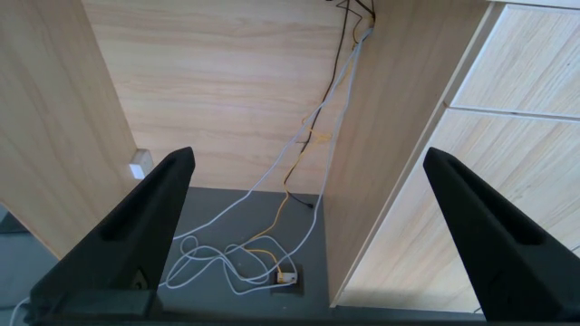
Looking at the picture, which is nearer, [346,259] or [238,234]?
[346,259]

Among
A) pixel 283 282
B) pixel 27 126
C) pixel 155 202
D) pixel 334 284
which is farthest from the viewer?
pixel 283 282

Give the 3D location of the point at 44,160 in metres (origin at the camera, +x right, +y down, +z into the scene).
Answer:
(-0.565, -0.032, 0.712)

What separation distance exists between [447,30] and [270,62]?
55.2 centimetres

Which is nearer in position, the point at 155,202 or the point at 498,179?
the point at 155,202

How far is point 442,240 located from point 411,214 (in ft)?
0.385

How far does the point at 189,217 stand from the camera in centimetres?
118.3

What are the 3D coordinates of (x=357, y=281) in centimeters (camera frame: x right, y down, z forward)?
(17.1, 27.0, 77.5)

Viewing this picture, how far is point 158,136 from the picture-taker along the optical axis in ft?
3.546

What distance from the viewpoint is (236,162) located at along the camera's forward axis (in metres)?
1.166

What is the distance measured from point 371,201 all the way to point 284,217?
59.0cm

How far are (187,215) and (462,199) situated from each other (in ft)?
3.920

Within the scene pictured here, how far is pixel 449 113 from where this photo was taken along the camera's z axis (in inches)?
15.35

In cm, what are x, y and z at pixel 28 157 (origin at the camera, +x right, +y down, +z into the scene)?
(-56.6, -3.8, 67.1)

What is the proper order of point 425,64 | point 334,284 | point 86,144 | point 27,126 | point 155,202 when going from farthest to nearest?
1. point 334,284
2. point 86,144
3. point 27,126
4. point 425,64
5. point 155,202

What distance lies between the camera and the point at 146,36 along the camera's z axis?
825 mm

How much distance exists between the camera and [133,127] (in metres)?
1.053

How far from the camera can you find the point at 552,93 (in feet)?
1.187

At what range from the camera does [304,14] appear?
76.9 cm

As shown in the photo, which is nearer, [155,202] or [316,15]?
[155,202]

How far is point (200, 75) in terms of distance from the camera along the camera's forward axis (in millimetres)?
905

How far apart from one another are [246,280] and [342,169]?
492mm

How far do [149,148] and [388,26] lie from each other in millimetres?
894
